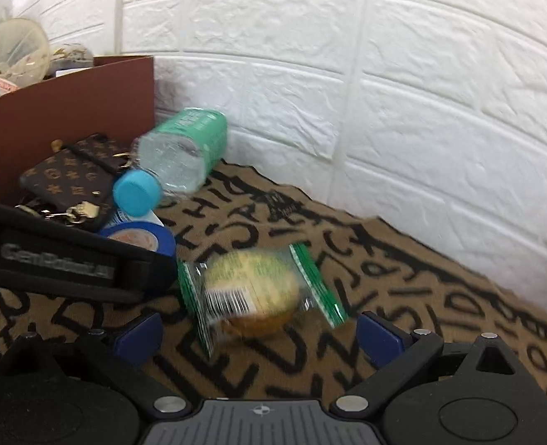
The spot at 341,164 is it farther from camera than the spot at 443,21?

yes

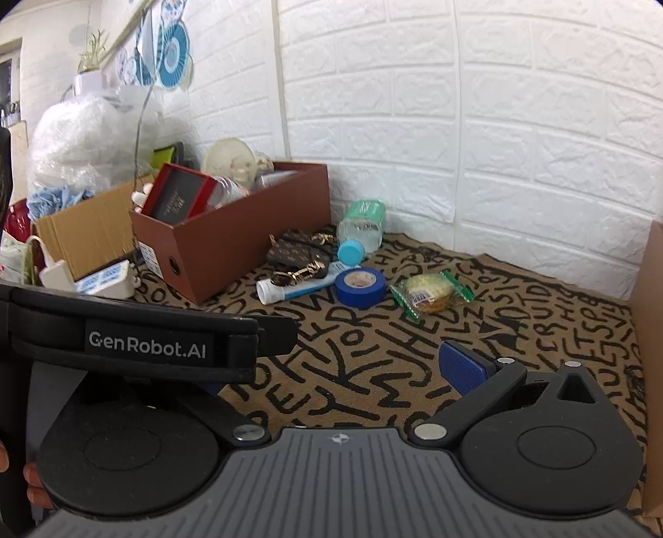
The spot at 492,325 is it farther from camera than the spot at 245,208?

no

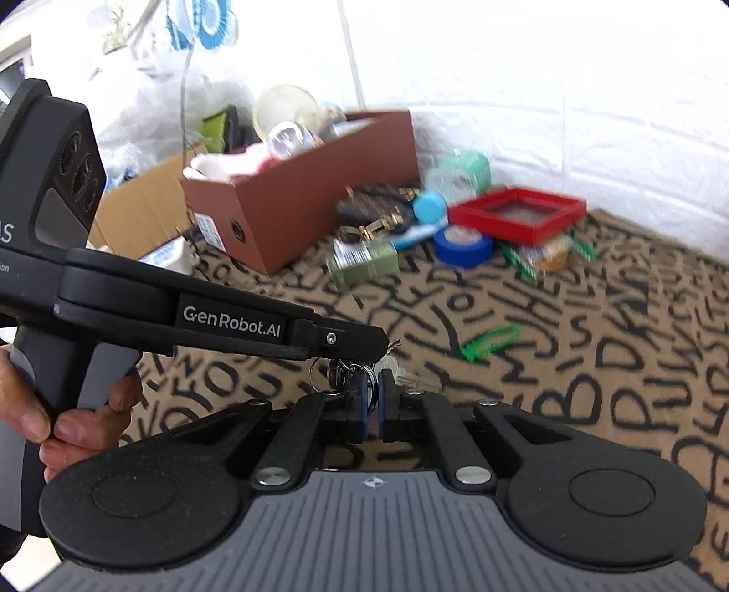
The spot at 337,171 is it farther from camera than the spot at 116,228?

no

